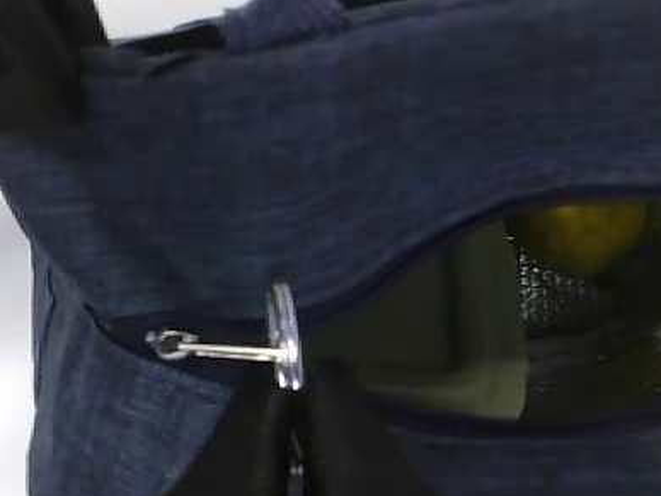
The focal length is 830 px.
sensor-to-point (195, 481) distance: 8.5 centimeters
direct distance point (222, 490)–point (271, 406): 1.9 centimeters
point (9, 307) distance to camera: 34.5 centimeters
which nearer point (0, 302) or point (271, 406): point (271, 406)
